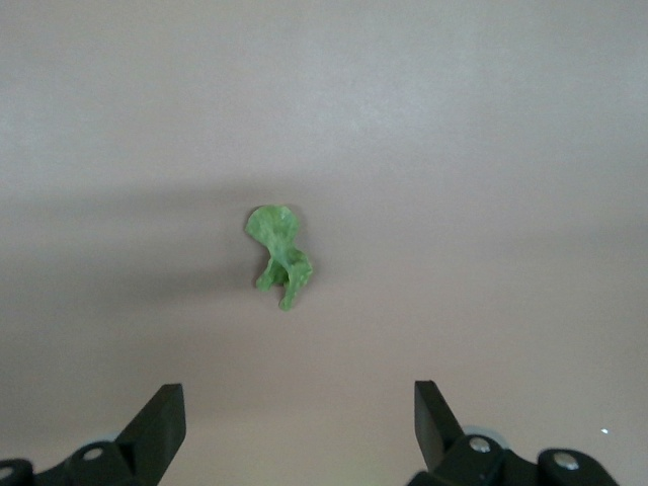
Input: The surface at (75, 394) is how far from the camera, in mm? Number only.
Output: 505
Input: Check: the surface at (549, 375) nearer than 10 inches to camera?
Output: Nope
